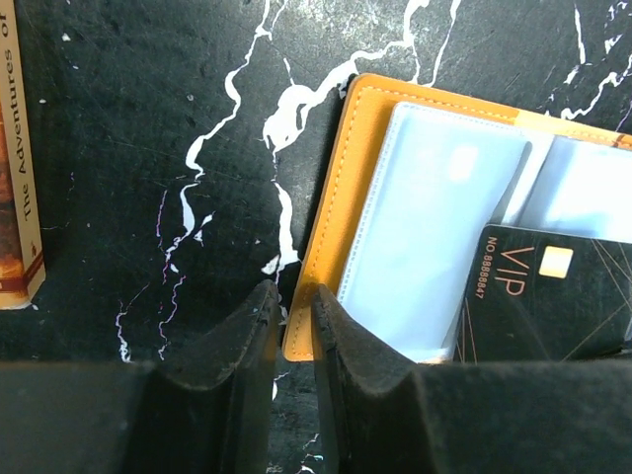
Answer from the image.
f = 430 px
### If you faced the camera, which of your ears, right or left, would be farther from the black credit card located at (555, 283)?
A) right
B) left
A

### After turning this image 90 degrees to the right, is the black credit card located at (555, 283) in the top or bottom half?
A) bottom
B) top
A

